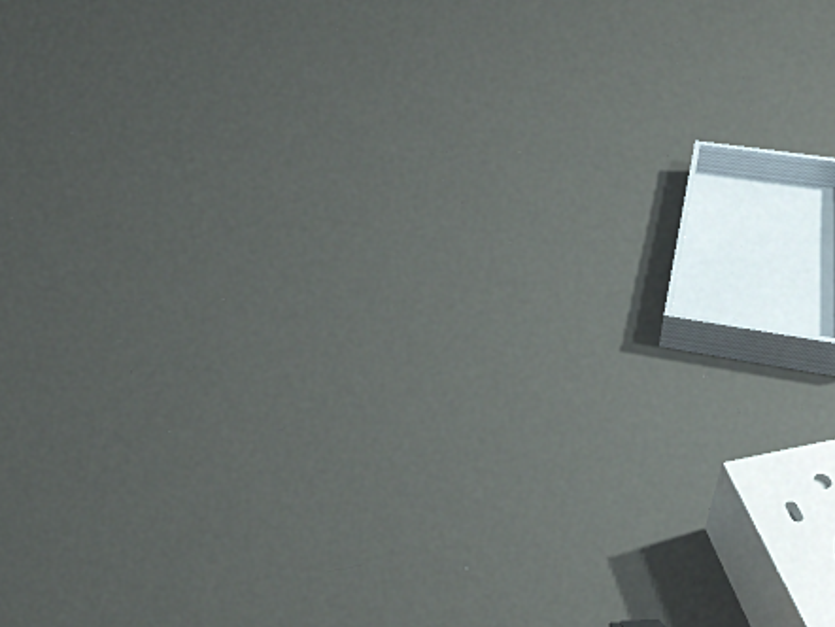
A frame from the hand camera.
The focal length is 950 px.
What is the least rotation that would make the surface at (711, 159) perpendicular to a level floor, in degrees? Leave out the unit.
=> 0
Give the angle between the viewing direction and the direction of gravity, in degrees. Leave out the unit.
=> 46
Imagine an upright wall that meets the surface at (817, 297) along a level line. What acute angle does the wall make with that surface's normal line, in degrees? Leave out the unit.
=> 0
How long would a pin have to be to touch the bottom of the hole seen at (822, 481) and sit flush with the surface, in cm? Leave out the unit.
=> 0.4
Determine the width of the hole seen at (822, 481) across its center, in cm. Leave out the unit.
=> 0.9
